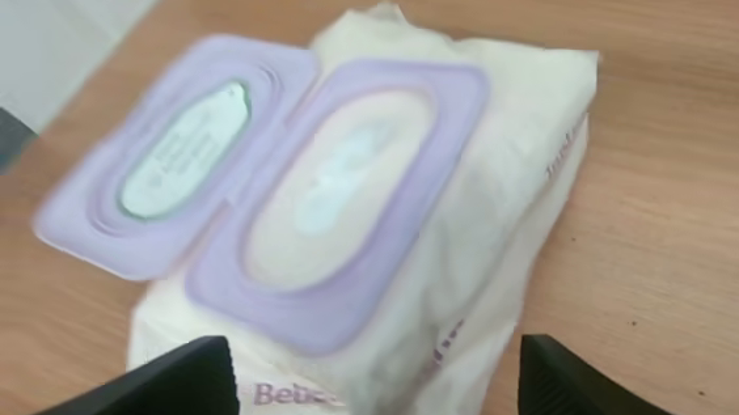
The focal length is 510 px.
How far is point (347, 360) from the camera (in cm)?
13.6
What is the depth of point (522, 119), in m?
0.176
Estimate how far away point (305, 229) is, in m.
0.154
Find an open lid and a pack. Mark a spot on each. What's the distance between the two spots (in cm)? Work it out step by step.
Open lid: at (170, 155), depth ≈ 18.8 cm
Pack: at (524, 155), depth ≈ 17.2 cm
Offset across the image ≈ 12.8 cm
Depth offset = 18.8 - 17.2 = 1.6 cm
Total distance = sqrt(offset across the image^2 + depth offset^2) = sqrt(12.8^2 + 1.6^2) = 12.9 cm
